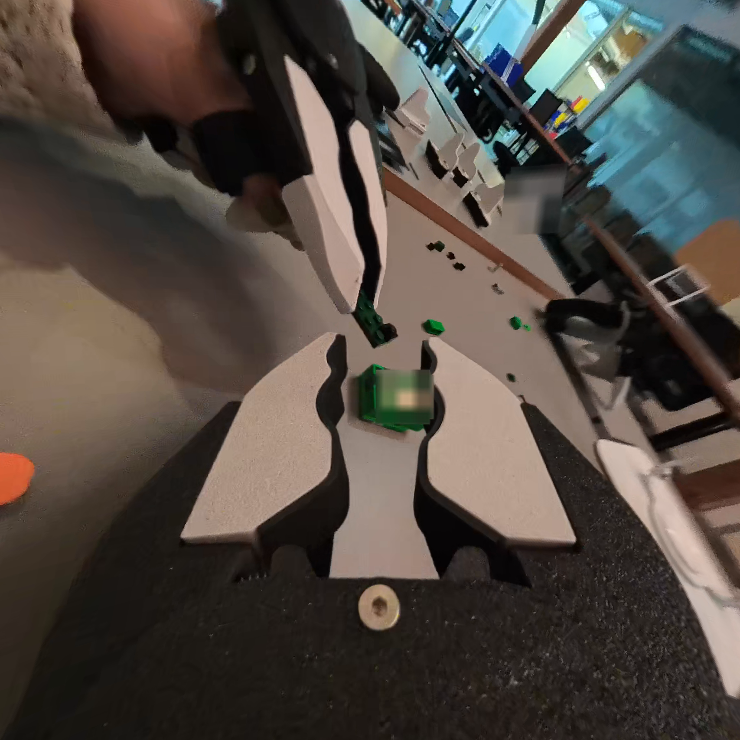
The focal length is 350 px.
Is the spot at <501, 426> nearer the camera than the spot at <501, 154> is? (Y/N)
Y
How much farther from the camera is the spot at <668, 267> than the spot at <717, 383>? Roughly is fine. Answer in a sentence.
The gap is 227 cm.
Need the closer of the spot at <122, 87> and the spot at <297, 503> to the camera. Answer in a sentence.
I'd say the spot at <297, 503>.
The spot at <479, 436> closer than 16 cm to the lens? (Y/N)
Y
What's the distance between the spot at <479, 436> and the spot at <122, 87>? Roughly is fine. Tell me briefly.
19 cm
